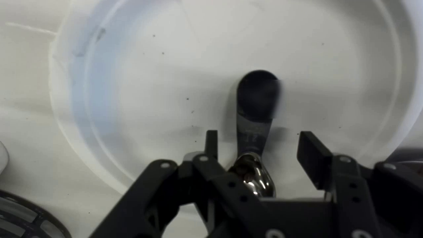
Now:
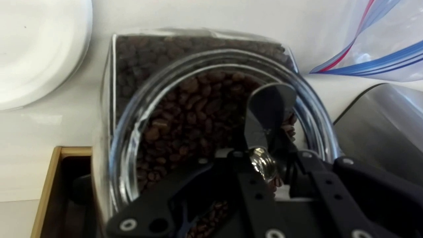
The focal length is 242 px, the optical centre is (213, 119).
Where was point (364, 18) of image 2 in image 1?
out of view
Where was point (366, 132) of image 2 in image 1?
out of view
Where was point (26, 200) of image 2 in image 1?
out of view
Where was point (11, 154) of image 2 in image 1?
out of view
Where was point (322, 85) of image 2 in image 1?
out of view
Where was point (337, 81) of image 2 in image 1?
out of view
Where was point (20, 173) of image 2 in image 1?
out of view
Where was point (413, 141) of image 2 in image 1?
out of view
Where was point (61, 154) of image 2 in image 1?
out of view
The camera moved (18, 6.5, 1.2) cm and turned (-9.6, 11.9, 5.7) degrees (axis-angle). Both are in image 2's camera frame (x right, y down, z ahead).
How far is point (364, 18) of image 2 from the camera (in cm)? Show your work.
In image 1: out of view, so can't triangulate
Depth by eye ≈ 26.5 cm
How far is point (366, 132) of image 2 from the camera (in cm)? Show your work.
In image 1: out of view, so can't triangulate
Depth by eye ≈ 36.5 cm
